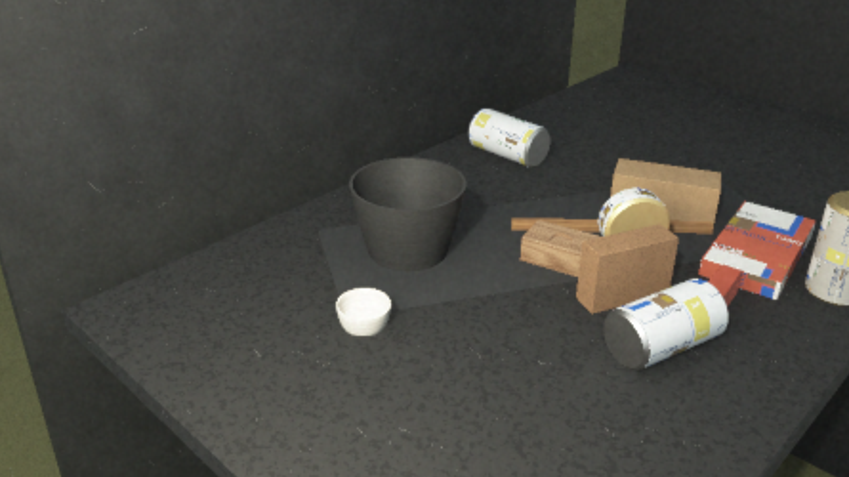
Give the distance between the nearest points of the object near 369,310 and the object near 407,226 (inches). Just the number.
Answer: 2.9
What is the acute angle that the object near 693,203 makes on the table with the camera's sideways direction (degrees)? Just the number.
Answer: 19
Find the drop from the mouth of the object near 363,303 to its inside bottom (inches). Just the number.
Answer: 0.8
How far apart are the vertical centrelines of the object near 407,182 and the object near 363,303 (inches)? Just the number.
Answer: 6.5
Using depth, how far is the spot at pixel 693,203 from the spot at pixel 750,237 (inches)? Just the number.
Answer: 3.6
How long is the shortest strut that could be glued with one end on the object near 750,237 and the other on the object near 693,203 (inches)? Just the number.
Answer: 0.9
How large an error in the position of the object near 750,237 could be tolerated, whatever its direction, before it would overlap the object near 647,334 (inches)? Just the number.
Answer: 3.8
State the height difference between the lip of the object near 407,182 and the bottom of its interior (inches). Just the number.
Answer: 3.8
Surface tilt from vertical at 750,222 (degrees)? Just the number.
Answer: 90
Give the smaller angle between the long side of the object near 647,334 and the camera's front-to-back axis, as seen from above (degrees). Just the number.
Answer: 59
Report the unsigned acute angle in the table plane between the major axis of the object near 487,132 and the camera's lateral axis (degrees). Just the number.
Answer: 44
